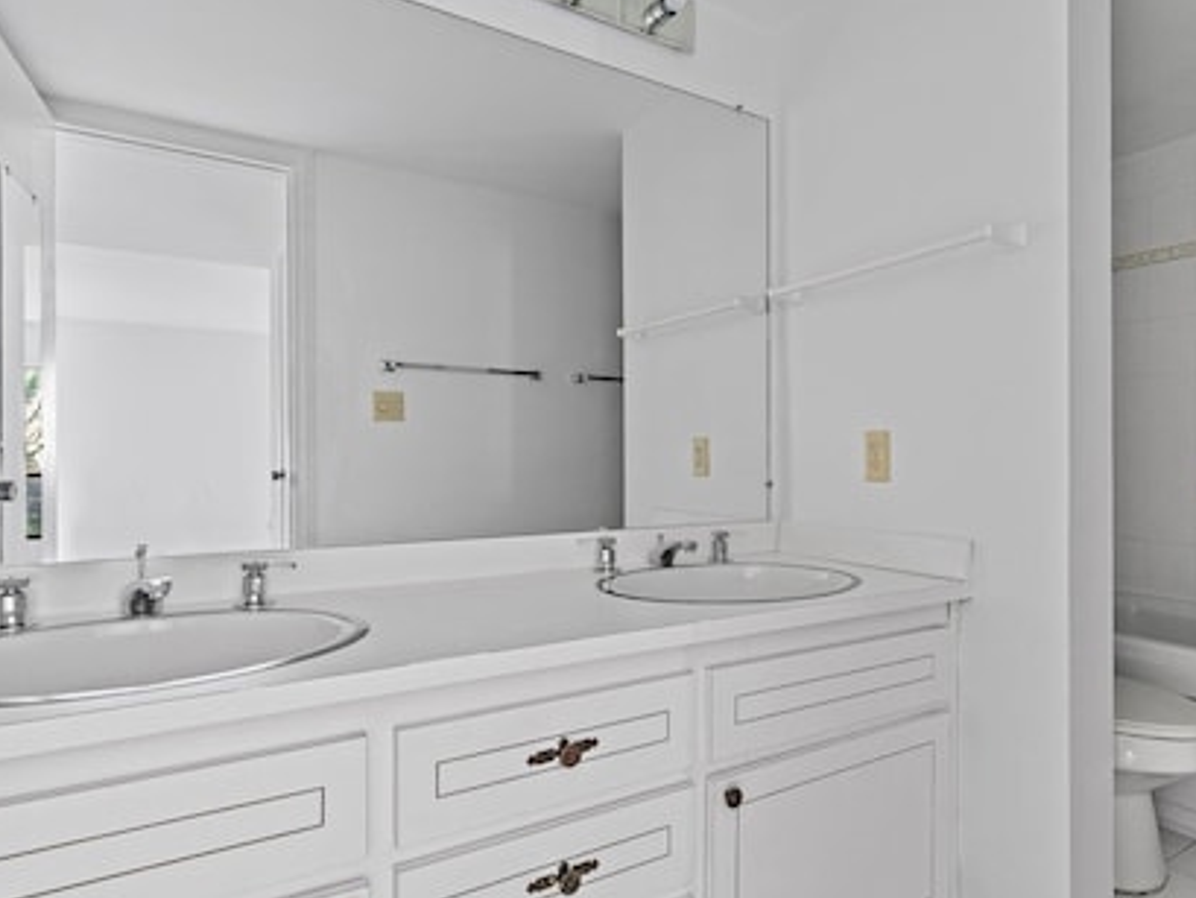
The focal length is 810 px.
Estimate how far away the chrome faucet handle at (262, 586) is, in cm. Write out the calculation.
Endpoints: (239, 567), (295, 567)
Real size: about 9.0 cm
Size in the image = 295 - 239 = 56 px
Depth = focal length * real size / size in the image = 810 * 9.0 / 56 = 130.2 cm
